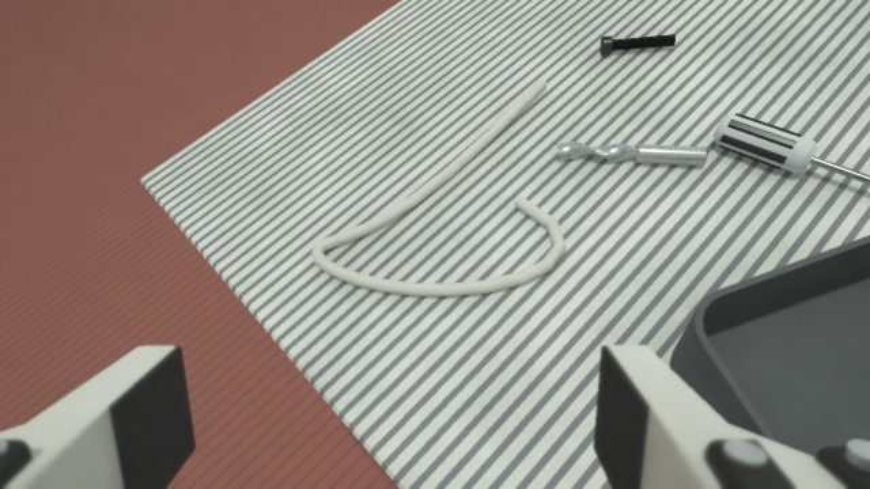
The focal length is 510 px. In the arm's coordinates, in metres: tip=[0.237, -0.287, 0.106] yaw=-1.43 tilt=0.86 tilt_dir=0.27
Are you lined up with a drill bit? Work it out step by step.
Drill bit: pixel (636, 154)
Where the gripper would land if lowered straight down: below the picture
Offset right in the picture ≈ 0.104 m
Offset up in the picture ≈ 0.175 m
Picture right, in the arm's axes = (cos(yaw), sin(yaw)) = (cos(-1.43), sin(-1.43)) = (0.140, -0.990)
Picture up, in the arm's axes = (-sin(yaw), cos(yaw)) = (0.990, 0.140)
Move = offset right × picture right + offset up × picture up = 0.104 × (0.140, -0.990) + 0.175 × (0.990, 0.140) = (0.188, -0.078) m
Goal = tip + move = (0.237, -0.287) + (0.188, -0.078) = (0.425, -0.365) m
Distance to move = √(0.188² + (-0.078)²) = 0.204 m
Lined up (within 0.02 m)? 0.204 ≥ 0.02, so no
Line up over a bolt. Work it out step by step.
Bolt: pixel (635, 42)
Where the gripper would land if lowered straight down: below the picture
Offset right in the picture ≈ 0.124 m
Offset up in the picture ≈ 0.275 m
Picture right, in the arm's axes = (cos(yaw), sin(yaw)) = (cos(-1.43), sin(-1.43)) = (0.140, -0.990)
Picture up, in the arm's axes = (-sin(yaw), cos(yaw)) = (0.990, 0.140)
Move = offset right × picture right + offset up × picture up = 0.124 × (0.140, -0.990) + 0.275 × (0.990, 0.140) = (0.290, -0.084) m
Goal = tip + move = (0.237, -0.287) + (0.290, -0.084) = (0.527, -0.371) m
Distance to move = √(0.290² + (-0.084)²) = 0.302 m
Lined up before the move (within 0.02 m)? 0.302 ≥ 0.02, so no
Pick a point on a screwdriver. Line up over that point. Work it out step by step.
Screwdriver: pixel (775, 146)
Where the gripper would land if lowered straight down: below the picture
Offset right in the picture ≈ 0.170 m
Offset up in the picture ≈ 0.163 m
Picture right, in the arm's axes = (cos(yaw), sin(yaw)) = (cos(-1.43), sin(-1.43)) = (0.140, -0.990)
Picture up, in the arm's axes = (-sin(yaw), cos(yaw)) = (0.990, 0.140)
Move = offset right × picture right + offset up × picture up = 0.170 × (0.140, -0.990) + 0.163 × (0.990, 0.140) = (0.185, -0.145) m
Goal = tip + move = (0.237, -0.287) + (0.185, -0.145) = (0.422, -0.432) m
Distance to move = √(0.185² + (-0.145)²) = 0.235 m
Lined up before the move (within 0.02 m)? 0.235 ≥ 0.02, so no
